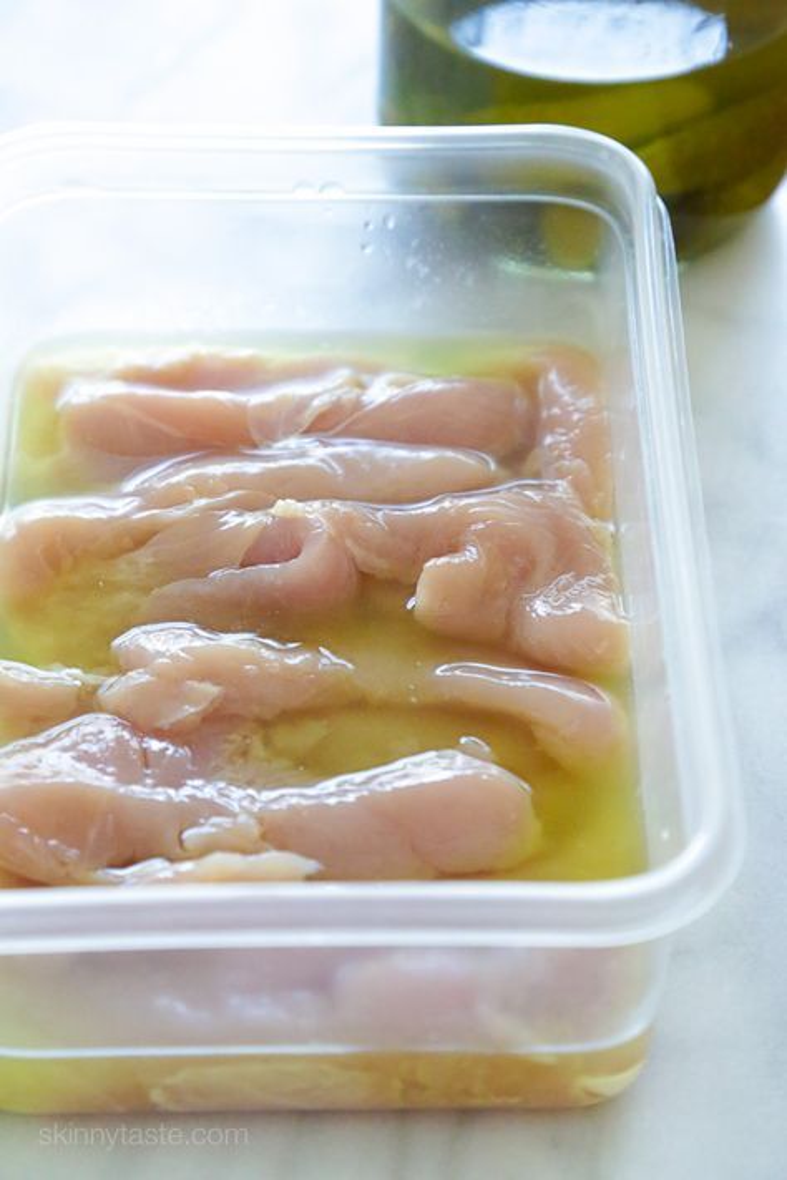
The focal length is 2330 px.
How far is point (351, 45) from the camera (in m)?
0.736
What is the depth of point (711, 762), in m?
0.481
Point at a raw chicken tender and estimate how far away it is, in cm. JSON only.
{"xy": [321, 679], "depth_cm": 54.2}
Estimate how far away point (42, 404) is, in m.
0.609
